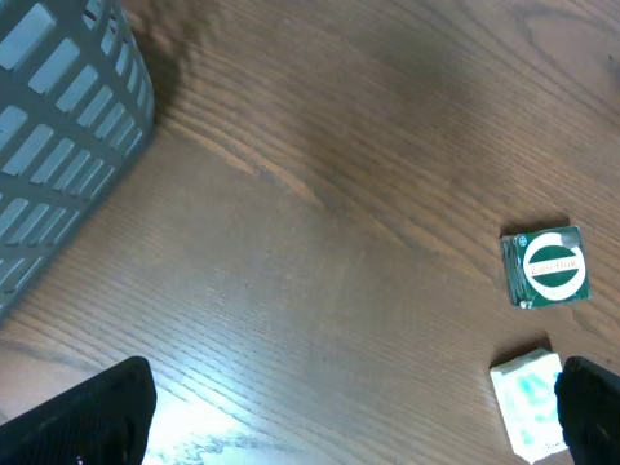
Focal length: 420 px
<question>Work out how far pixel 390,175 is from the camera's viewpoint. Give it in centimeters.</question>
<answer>35.7</answer>
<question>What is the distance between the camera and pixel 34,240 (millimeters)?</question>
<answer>264</answer>
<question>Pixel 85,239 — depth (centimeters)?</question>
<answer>33.9</answer>
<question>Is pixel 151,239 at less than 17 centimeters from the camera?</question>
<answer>no</answer>
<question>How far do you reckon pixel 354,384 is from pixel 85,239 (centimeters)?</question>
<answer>23.8</answer>
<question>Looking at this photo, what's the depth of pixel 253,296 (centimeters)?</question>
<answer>34.0</answer>
